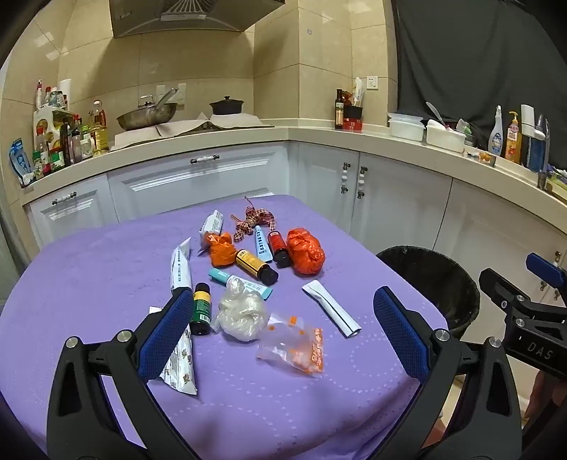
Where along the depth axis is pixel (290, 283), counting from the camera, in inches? 11.4 inches
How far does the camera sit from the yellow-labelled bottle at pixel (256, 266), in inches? 11.4 inches
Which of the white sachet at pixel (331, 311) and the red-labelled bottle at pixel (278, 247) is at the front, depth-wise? The white sachet
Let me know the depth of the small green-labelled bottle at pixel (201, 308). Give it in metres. 0.220 metres
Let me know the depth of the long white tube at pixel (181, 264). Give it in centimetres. 28.2 centimetres
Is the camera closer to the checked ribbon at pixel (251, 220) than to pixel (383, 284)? Nope
